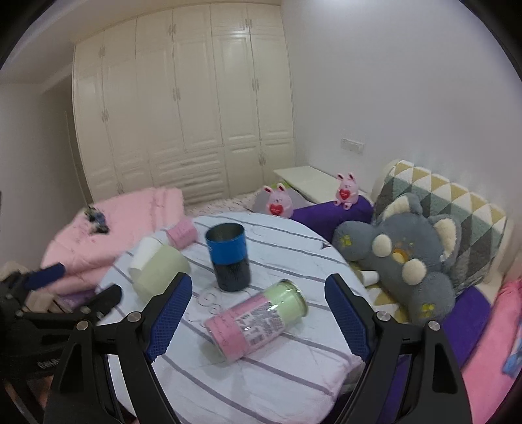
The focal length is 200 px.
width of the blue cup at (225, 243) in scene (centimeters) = 6
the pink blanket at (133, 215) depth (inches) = 42
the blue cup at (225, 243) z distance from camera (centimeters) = 29
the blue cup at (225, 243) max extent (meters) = 0.12
